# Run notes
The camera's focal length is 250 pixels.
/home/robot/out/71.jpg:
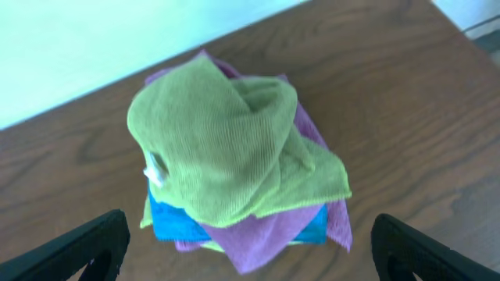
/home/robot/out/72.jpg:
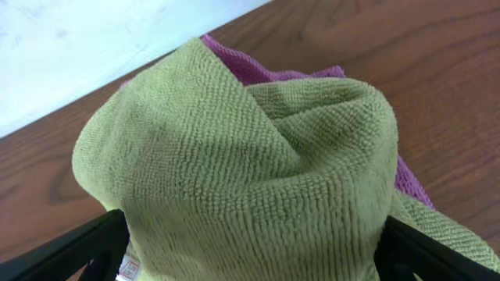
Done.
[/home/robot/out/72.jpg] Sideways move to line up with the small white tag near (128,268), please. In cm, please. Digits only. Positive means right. -6.0
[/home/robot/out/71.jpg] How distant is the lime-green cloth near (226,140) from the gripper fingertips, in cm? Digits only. 10.3
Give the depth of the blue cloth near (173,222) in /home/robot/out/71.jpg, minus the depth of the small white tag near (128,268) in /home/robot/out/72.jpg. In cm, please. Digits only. 13.7
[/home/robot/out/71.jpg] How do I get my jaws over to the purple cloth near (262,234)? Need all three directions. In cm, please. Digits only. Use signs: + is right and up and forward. (+1.3, -10.6, +10.5)
